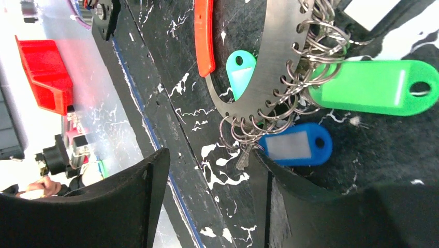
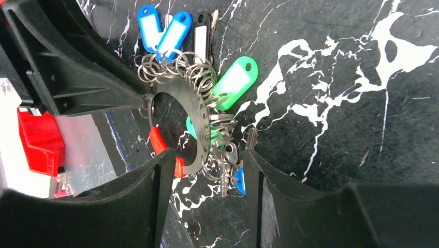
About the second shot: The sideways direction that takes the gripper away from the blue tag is right.
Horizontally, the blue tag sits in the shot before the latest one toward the right.
